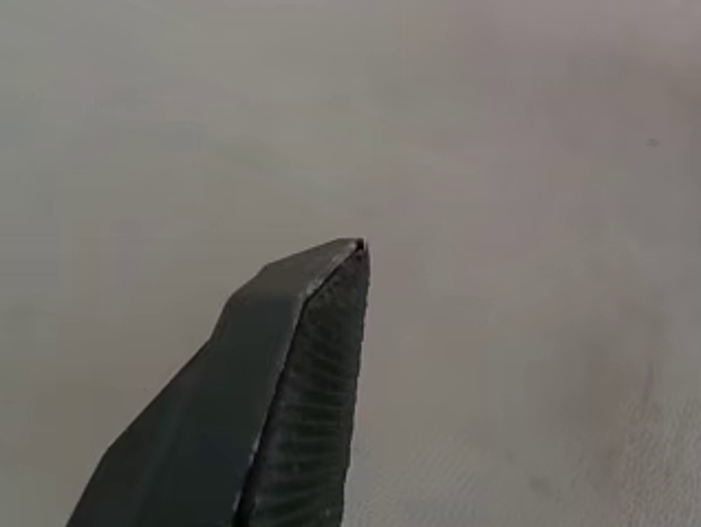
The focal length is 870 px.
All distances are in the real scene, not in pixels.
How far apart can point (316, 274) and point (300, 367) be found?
13 mm

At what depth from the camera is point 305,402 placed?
7.5 cm

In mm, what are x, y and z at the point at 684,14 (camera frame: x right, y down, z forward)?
(77, -57, 186)

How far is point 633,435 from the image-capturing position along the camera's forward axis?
0.132 m

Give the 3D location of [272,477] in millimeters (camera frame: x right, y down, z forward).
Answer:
(-5, 16, 67)

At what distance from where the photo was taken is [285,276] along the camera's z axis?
8.5cm

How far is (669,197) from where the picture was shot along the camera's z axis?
155mm

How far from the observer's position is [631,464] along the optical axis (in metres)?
0.130

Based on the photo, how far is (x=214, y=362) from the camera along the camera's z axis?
7.3 cm

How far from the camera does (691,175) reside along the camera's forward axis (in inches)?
6.19

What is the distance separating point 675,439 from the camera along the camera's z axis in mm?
132

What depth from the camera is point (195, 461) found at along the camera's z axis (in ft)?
0.215

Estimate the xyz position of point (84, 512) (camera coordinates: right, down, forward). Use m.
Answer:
(-0.018, 0.017, 0.066)
